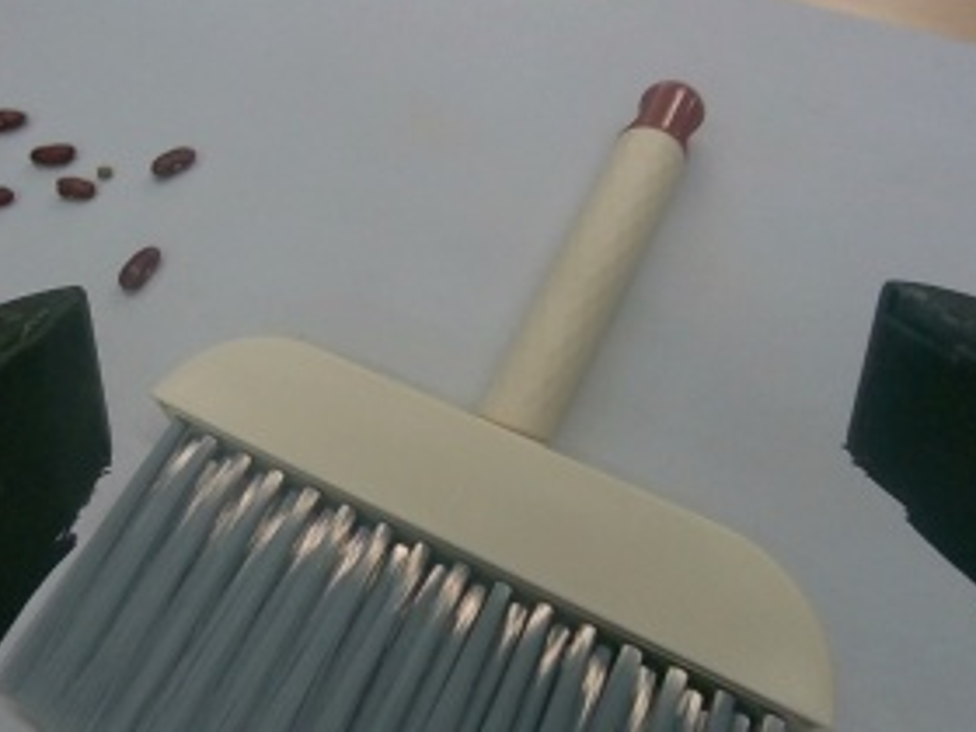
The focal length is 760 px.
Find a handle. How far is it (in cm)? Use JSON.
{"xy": [580, 291], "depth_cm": 21.9}
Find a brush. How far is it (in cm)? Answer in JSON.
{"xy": [360, 566], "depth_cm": 16.4}
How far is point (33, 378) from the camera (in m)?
0.07
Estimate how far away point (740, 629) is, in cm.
15.5
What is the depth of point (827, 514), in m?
0.19
